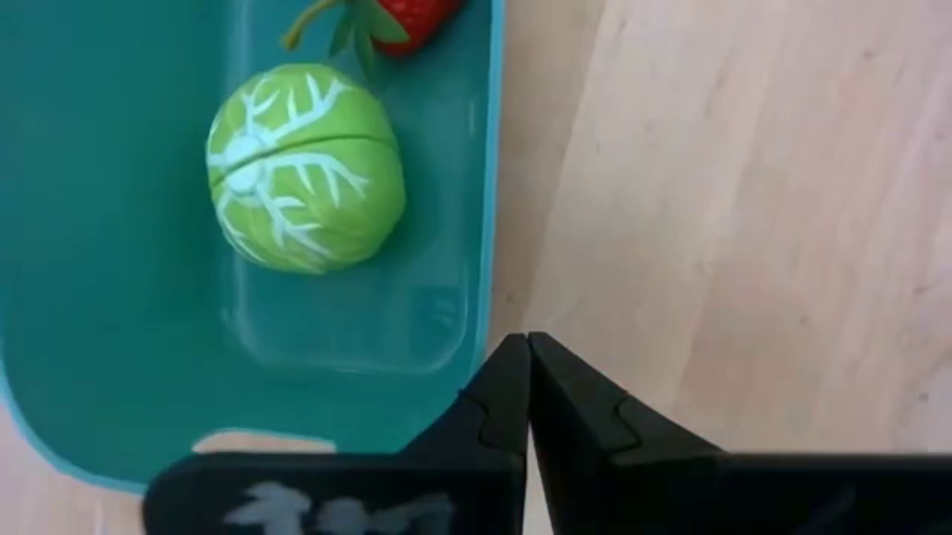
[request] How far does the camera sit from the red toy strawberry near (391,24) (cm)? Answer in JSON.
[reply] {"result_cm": 13.8}
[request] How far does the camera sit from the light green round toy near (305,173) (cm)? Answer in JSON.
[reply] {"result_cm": 12.2}
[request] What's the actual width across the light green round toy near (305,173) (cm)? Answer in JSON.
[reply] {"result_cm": 5.0}
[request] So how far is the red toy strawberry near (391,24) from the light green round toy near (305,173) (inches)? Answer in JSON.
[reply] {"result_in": 2.1}
